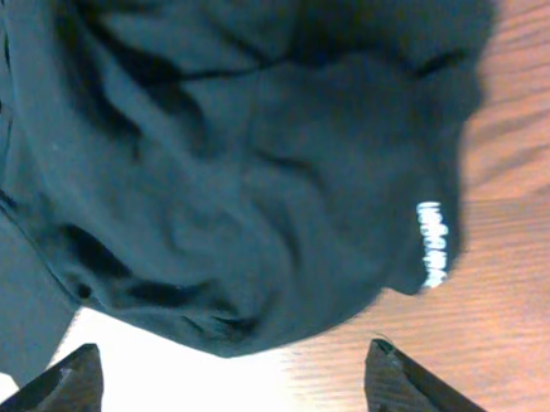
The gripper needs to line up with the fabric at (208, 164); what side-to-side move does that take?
Left: 1.2 cm

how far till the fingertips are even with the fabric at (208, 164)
13.0 cm

